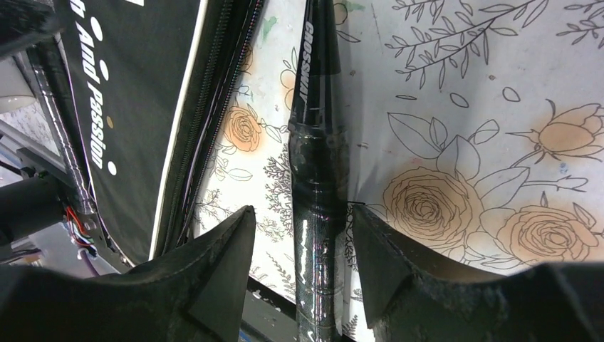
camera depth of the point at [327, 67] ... 11 cm
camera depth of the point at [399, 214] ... 14 cm
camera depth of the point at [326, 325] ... 17 cm
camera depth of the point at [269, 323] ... 24 cm
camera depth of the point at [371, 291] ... 11 cm
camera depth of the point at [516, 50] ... 10 cm
